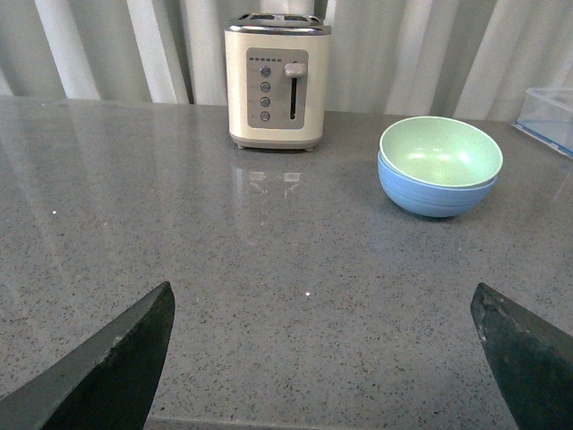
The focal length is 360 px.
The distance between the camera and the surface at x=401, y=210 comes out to 0.44 m.
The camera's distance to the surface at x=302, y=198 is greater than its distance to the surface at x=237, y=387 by 0.22 m.
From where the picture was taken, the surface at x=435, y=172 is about 0.47 m away.
